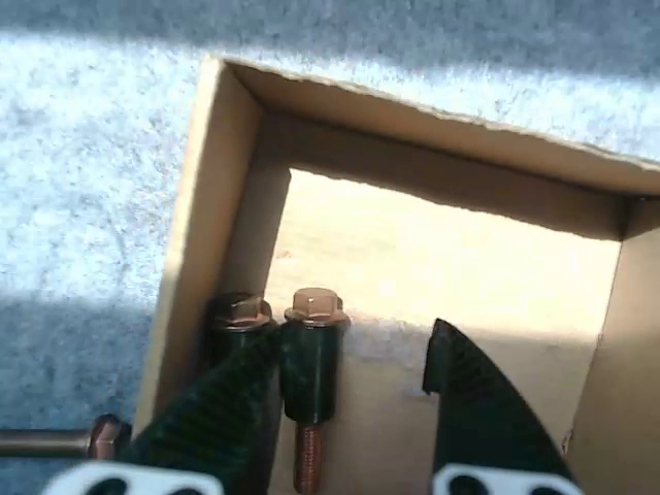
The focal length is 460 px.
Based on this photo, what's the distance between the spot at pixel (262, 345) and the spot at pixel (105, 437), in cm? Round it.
9 cm
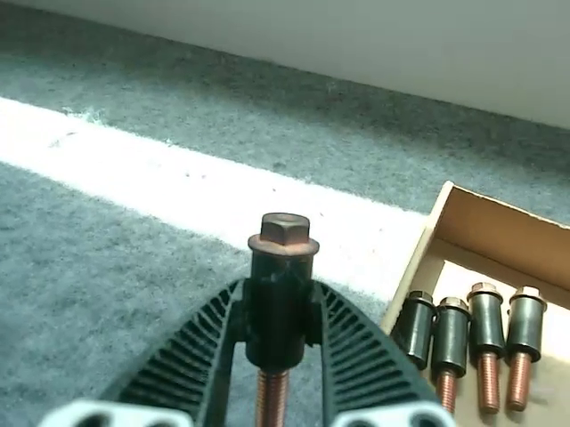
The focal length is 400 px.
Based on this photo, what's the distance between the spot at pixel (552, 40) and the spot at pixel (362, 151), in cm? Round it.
21 cm
